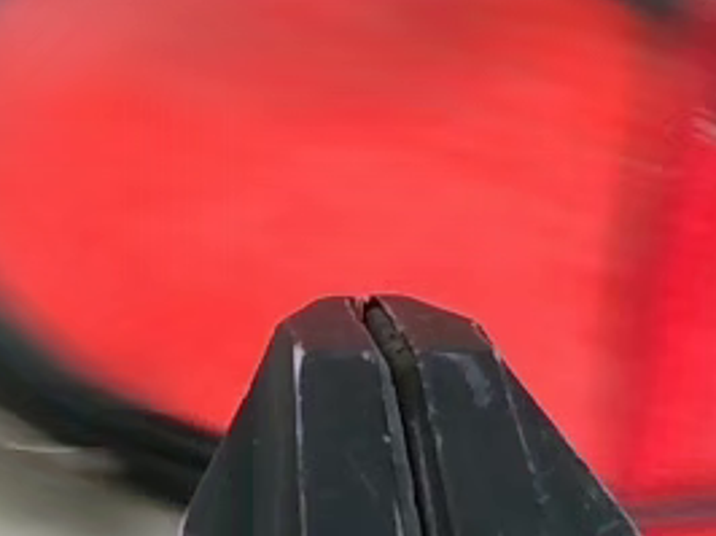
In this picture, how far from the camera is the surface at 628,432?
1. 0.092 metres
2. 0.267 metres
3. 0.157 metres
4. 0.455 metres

3. 0.157 metres

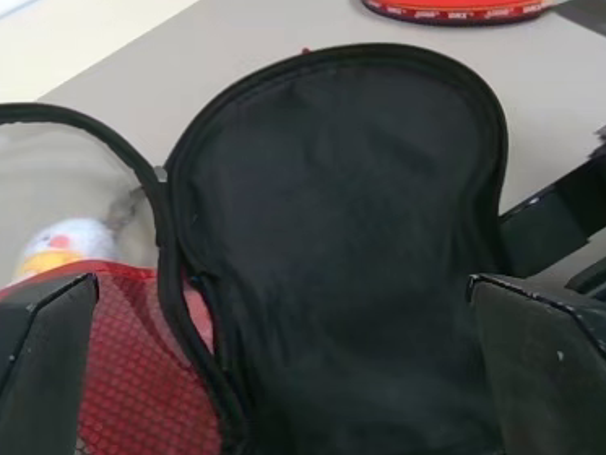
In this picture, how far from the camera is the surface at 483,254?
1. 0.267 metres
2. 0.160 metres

1. 0.267 metres

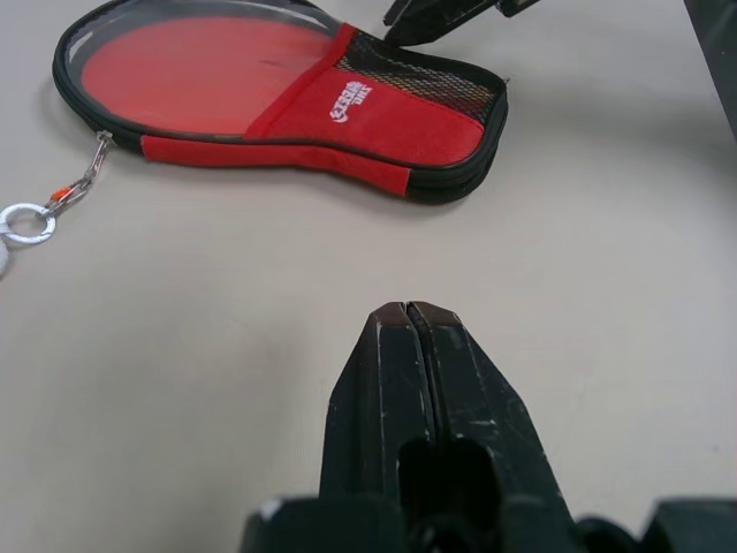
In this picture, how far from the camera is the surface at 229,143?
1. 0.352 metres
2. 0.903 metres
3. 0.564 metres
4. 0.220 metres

4. 0.220 metres

